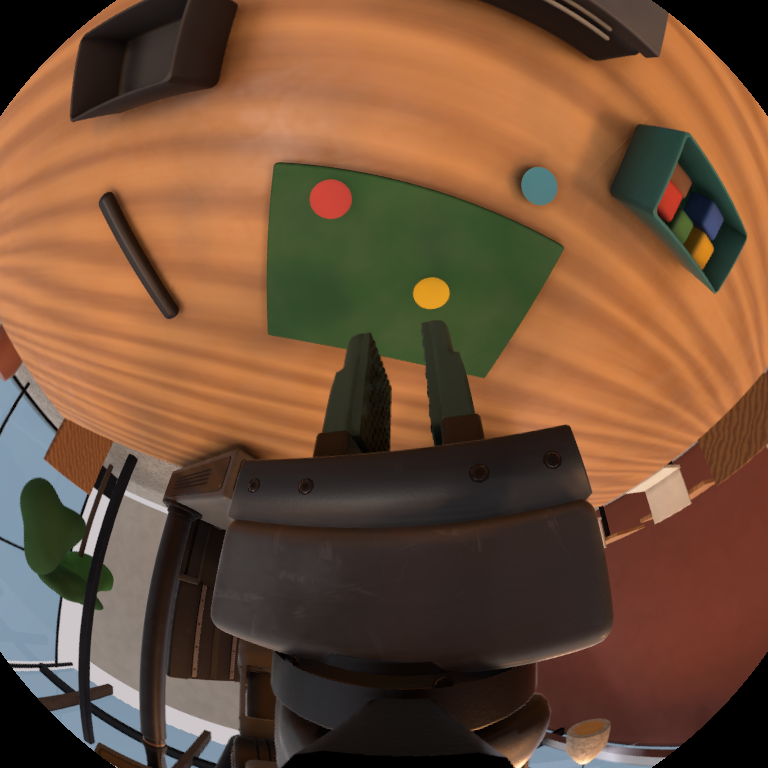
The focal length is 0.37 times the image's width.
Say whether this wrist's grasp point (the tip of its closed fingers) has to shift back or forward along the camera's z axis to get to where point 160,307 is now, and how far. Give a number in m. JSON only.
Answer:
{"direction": "forward", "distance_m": 0.060}

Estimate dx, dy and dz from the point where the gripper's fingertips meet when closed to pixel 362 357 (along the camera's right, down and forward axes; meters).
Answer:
(-0.018, 0.001, -0.022)

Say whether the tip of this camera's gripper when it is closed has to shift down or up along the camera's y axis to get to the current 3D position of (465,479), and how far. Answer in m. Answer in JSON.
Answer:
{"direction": "down", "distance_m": 0.033}

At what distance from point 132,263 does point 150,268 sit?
0.019 meters

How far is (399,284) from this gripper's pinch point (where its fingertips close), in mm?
81

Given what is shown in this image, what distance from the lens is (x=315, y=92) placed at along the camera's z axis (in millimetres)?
96

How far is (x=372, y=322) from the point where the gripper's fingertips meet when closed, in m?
0.091

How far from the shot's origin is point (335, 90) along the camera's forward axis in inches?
3.78

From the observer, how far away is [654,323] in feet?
0.633

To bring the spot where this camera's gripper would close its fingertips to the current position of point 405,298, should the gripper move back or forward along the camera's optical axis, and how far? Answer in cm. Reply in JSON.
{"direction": "forward", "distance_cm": 6.6}

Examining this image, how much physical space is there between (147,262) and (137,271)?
1.2 cm

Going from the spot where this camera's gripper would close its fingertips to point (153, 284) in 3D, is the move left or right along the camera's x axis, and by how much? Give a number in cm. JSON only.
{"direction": "left", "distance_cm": 20.8}

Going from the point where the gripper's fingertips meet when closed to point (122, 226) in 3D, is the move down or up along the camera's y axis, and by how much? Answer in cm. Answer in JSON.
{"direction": "up", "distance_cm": 11.6}

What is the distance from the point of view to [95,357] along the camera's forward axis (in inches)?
10.02

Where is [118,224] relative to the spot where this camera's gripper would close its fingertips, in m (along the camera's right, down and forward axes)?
(-0.224, -0.117, -0.002)

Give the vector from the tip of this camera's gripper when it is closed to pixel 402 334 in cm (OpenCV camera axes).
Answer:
(0.5, -2.7, 9.0)

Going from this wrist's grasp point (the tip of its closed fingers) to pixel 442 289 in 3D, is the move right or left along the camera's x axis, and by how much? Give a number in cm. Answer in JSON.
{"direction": "right", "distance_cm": 3.1}

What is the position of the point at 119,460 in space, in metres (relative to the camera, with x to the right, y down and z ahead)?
(-4.009, 1.159, 2.825)

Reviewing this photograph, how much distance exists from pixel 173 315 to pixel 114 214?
0.112 meters

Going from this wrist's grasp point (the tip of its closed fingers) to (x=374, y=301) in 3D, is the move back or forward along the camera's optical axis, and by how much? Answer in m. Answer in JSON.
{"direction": "forward", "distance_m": 0.068}
